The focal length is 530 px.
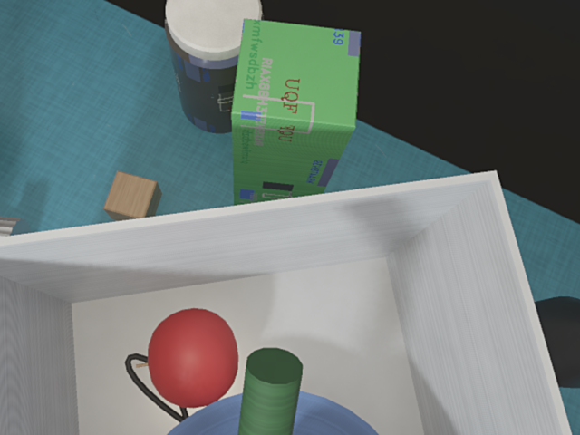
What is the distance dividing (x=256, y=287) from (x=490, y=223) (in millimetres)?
240

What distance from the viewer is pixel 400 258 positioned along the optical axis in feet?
1.530

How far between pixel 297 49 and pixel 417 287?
21.4 cm

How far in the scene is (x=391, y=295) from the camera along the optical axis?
0.498m

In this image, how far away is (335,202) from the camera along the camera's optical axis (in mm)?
292

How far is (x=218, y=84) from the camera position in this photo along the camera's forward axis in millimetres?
432

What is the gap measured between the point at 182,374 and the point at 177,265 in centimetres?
8.1

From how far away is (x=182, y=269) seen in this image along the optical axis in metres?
0.402

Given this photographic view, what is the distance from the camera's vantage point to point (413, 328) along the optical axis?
0.457 meters

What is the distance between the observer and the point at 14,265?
30.7 centimetres

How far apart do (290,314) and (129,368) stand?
0.487 ft

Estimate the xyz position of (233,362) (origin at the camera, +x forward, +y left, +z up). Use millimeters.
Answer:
(412, 44, -113)

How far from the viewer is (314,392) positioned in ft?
1.534

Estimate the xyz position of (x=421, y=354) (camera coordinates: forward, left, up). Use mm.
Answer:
(446, -109, -114)

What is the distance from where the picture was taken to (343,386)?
18.55 inches

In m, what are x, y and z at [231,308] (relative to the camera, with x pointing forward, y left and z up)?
(0.480, 0.053, -0.083)

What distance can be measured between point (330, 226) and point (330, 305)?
0.540 feet

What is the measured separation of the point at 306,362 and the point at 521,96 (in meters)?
0.415
